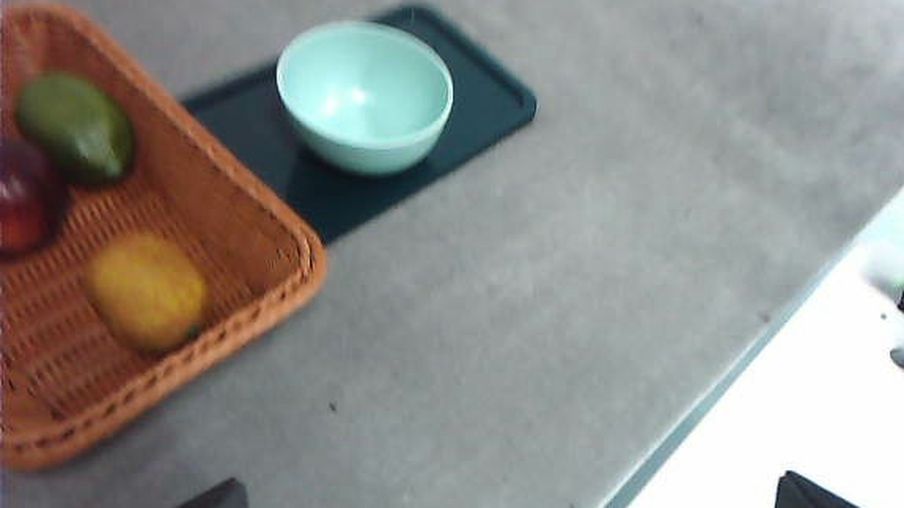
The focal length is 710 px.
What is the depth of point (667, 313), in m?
0.519
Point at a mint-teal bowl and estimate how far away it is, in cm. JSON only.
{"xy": [365, 90], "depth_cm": 55.7}
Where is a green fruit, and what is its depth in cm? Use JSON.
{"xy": [65, 114], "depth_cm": 43.0}
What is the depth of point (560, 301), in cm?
50.6
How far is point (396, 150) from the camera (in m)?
0.494
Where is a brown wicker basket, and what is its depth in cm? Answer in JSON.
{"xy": [74, 386], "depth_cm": 39.7}
